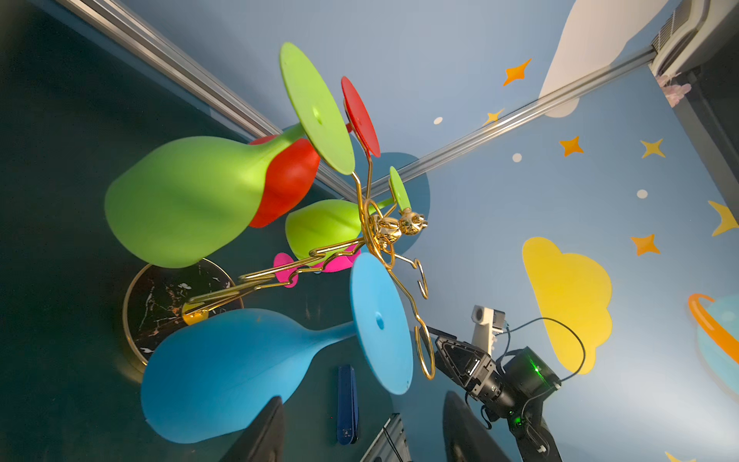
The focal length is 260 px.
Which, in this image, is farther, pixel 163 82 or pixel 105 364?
pixel 163 82

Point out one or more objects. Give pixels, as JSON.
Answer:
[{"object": "hanging blue glass", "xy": [223, 380]}]

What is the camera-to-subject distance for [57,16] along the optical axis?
302 millimetres

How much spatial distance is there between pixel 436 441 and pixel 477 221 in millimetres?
653

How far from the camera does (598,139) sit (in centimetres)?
70.4

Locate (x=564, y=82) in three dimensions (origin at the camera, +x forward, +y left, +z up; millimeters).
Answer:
(703, -543, 439)

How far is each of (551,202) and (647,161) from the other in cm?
21.9

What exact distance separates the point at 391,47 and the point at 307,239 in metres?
0.379

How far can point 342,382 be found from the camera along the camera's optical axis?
0.609 m

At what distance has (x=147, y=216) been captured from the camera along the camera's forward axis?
6.90 inches

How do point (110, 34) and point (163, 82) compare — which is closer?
point (110, 34)

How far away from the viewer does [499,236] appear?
2.570ft

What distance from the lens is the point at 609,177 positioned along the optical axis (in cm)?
68.9

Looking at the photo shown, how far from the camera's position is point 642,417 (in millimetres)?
627

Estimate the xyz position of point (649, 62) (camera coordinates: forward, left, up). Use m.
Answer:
(0.665, -0.725, 0.464)

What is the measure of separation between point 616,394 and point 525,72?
2.538 feet

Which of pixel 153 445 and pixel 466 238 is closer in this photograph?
pixel 153 445

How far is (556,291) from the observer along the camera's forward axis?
717mm
